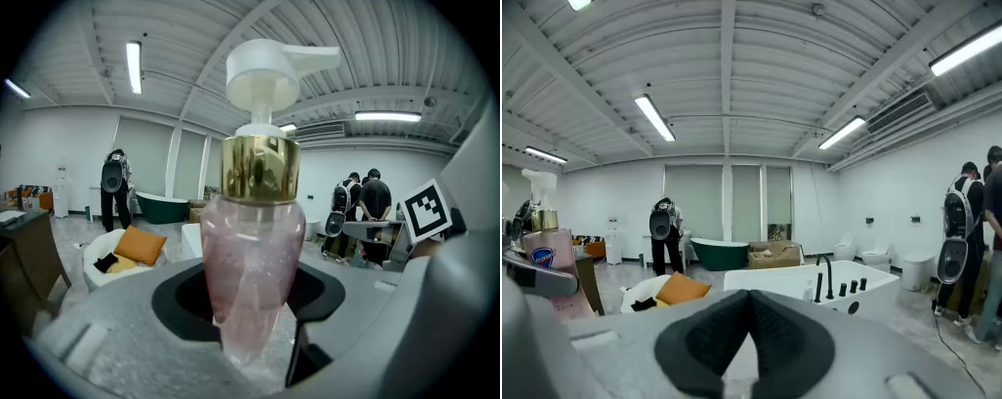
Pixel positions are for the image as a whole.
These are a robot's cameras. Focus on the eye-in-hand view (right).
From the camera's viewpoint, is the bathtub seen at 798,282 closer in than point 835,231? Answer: yes
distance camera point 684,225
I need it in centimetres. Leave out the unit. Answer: 346.3
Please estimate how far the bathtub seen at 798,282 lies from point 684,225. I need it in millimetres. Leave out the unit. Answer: 3047
